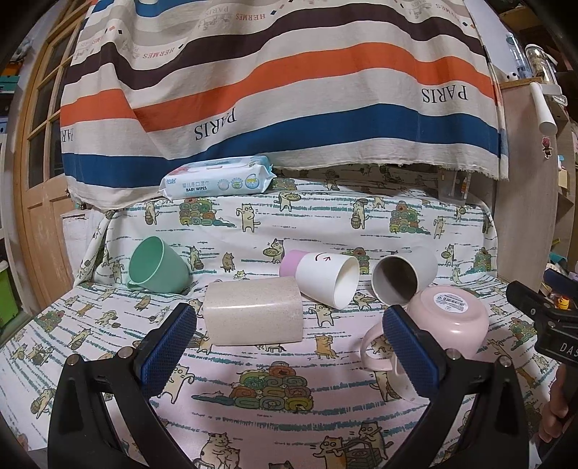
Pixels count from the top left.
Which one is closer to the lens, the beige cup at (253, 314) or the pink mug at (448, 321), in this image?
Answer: the pink mug
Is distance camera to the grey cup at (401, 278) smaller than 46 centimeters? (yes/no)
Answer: yes
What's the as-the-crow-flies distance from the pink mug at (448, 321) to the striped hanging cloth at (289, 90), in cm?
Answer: approximately 43.6 centimeters
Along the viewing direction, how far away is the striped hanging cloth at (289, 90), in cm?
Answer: approximately 35.8 centimeters
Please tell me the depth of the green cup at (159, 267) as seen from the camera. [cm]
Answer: approximately 30.4 centimeters
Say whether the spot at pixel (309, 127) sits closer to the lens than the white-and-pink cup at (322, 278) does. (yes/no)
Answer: no
